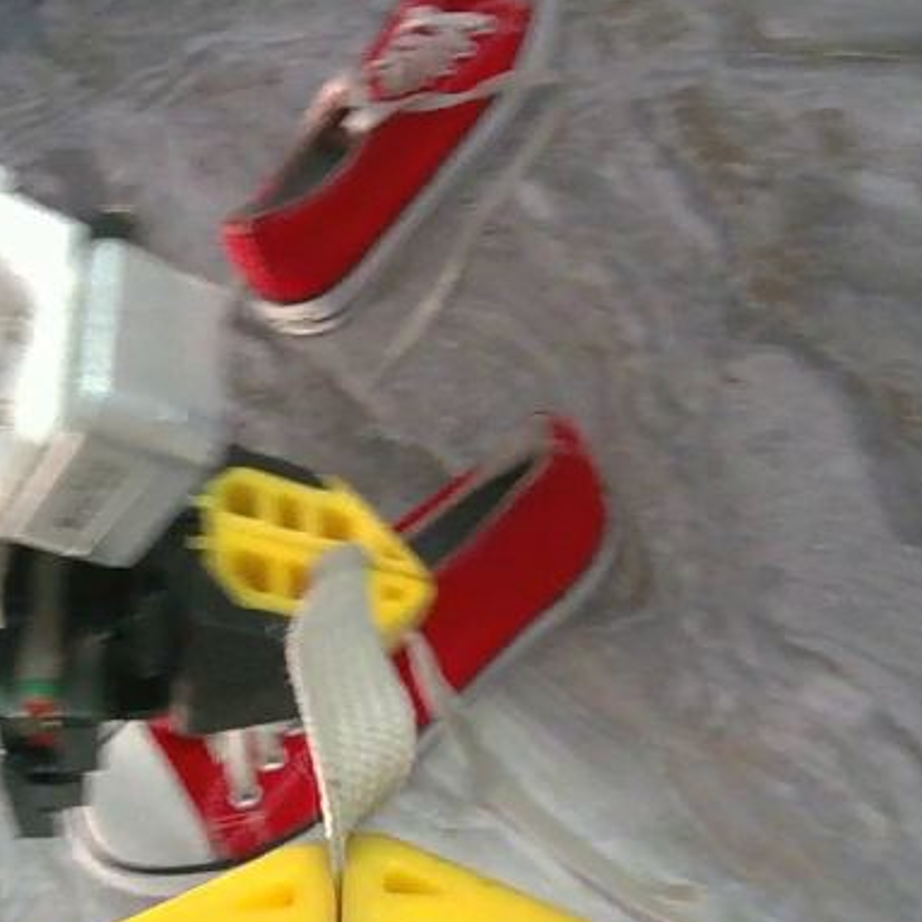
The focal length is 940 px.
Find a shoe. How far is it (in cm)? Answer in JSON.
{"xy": [463, 49], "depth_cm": 47.0}
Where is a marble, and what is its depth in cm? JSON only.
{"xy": [785, 256], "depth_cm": 41.1}
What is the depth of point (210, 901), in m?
0.08
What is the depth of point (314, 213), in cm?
43.5
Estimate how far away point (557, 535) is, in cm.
34.0
